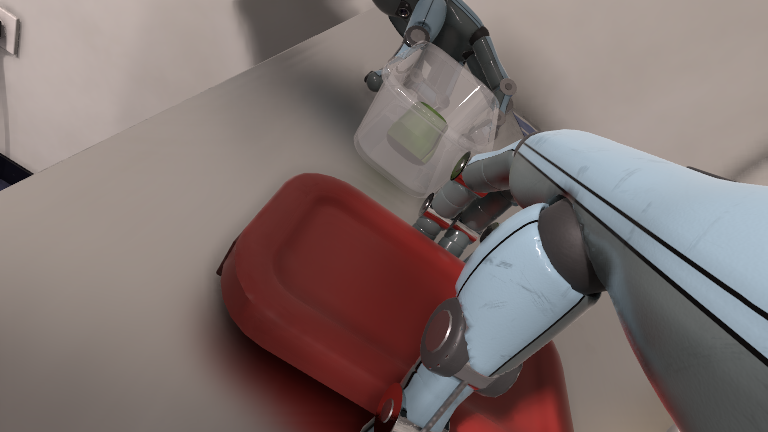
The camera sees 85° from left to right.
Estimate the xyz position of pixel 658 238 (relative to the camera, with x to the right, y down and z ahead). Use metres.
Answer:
(0.045, 0.004, 0.069)

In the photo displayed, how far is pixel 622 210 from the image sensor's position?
0.271 feet

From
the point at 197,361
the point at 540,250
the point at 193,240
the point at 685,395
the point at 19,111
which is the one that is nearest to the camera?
the point at 685,395

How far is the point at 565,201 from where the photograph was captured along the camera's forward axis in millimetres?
105

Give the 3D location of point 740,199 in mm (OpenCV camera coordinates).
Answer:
(55, -3, 65)

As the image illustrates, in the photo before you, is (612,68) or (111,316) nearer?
(111,316)

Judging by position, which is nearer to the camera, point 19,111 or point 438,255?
point 438,255

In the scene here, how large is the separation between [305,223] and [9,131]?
1180mm

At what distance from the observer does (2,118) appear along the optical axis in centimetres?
96.9

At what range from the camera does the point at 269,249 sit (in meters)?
0.158

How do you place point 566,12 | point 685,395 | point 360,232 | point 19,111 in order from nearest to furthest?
point 685,395
point 360,232
point 566,12
point 19,111

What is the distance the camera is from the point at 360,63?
1.376 ft

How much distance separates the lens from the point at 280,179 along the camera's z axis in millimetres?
232

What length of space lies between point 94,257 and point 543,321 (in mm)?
148

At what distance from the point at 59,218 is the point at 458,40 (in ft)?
1.178

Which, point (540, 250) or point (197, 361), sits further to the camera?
point (197, 361)

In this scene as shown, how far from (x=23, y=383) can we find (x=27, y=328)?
1.6 centimetres

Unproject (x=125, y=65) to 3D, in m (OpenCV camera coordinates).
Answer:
(-0.509, -0.296, 0.828)

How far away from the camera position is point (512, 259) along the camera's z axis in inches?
4.13

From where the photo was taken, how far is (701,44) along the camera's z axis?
1.998 feet

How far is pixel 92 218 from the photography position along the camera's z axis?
0.512 feet

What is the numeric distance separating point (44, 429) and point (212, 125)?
15.9cm
